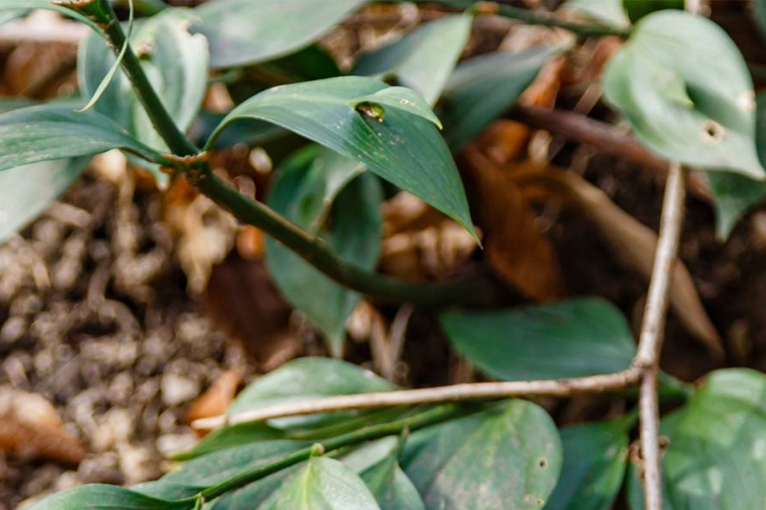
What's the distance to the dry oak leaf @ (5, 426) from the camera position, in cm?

~37.9 cm

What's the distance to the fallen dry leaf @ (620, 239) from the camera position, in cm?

~39.3 cm

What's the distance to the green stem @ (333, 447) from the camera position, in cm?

~29.6 cm

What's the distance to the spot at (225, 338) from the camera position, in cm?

~39.7 cm

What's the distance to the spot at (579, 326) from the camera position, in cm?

~35.6 cm

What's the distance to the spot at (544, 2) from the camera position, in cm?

~43.3 cm

